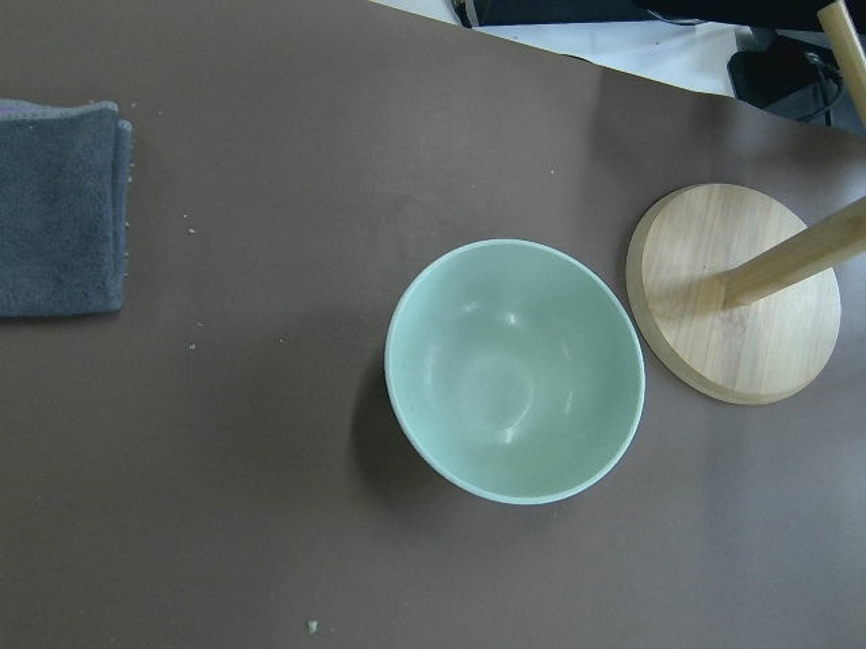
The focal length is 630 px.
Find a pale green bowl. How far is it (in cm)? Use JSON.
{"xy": [514, 372], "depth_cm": 35.7}
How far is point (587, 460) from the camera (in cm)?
31.5
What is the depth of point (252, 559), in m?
0.32
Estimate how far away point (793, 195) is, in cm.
44.8
